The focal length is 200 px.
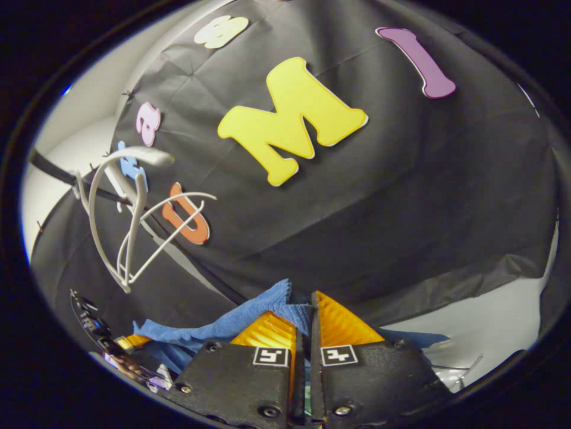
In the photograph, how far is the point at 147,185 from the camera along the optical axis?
75.1cm

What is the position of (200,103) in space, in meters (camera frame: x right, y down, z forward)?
(-0.284, -0.400, 0.470)

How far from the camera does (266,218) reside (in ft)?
2.061

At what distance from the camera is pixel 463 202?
394 millimetres

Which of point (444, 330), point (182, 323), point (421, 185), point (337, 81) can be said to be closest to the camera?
point (337, 81)

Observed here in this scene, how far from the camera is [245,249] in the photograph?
0.747 m

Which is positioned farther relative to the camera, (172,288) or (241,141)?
(172,288)

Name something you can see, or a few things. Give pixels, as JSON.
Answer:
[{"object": "cloth", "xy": [219, 325]}]

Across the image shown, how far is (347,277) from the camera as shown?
2.243 feet

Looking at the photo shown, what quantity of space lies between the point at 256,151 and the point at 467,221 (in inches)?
28.77

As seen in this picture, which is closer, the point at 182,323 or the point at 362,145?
the point at 362,145

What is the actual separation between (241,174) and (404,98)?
518mm

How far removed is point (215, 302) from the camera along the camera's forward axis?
91.0 cm

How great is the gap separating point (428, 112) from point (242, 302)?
1259 millimetres

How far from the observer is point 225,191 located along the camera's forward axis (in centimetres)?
61.8

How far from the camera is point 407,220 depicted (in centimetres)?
49.5

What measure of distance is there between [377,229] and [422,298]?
1.873ft

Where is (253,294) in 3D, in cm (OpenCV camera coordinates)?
(-18.4, 48.7, 93.8)
